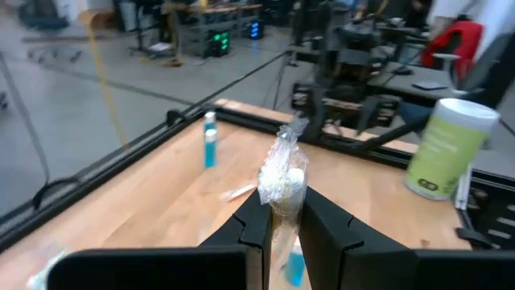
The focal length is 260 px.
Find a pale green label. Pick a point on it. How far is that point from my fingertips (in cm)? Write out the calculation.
Where the fingertips would meet: at (283, 193), depth ≈ 11.0 cm
Pale green label: at (451, 143), depth ≈ 53.8 cm
Ahead = object depth − fingertip depth = 53.8 − 11.0 = 42.8 cm
Right of the fingertips ≈ 39.0 cm
Down from the fingertips ≈ -2.7 cm
Straight-line distance = √(ahead² + right² + down²) = √(42.8² + 39.0² + (-2.7)²) = 58.0 cm
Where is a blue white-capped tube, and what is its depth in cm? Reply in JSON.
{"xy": [210, 135], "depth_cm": 59.4}
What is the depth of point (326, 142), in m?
0.76
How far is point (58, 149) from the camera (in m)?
2.12
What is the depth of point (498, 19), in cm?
399.6
